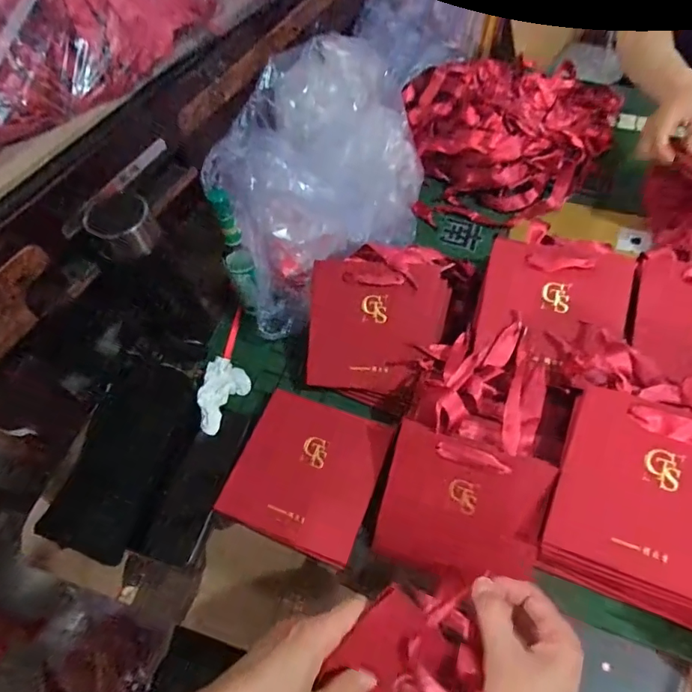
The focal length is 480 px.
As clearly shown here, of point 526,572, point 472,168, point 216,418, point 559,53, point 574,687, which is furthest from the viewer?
point 559,53

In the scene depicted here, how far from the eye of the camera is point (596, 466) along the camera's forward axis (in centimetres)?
39.2

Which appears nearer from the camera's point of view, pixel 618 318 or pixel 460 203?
pixel 618 318

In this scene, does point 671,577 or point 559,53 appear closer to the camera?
point 671,577

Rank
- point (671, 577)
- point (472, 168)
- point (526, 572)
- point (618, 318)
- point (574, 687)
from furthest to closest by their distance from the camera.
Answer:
1. point (472, 168)
2. point (618, 318)
3. point (526, 572)
4. point (671, 577)
5. point (574, 687)

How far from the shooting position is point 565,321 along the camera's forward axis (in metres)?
0.49

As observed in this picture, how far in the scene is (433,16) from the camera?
809mm

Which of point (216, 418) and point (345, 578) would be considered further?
point (216, 418)

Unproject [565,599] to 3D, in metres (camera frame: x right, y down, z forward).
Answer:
(0.221, 0.254, 0.479)

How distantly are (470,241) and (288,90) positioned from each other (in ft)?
1.01

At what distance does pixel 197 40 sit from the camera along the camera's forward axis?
48.7 centimetres

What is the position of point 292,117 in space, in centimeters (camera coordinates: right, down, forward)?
(-6.3, -27.1, 56.5)

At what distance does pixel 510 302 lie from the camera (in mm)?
499

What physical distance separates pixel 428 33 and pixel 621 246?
47.7 centimetres

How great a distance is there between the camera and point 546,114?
0.69 m

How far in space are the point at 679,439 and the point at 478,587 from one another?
0.662 feet

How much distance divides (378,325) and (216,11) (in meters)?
0.37

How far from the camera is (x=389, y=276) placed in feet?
1.71

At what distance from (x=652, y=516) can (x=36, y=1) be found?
62.9 cm

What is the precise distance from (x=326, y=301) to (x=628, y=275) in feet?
1.01

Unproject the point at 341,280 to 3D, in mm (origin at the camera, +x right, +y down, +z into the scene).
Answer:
(-5, -72, 527)

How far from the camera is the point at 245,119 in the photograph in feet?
1.84

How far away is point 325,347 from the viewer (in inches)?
20.98
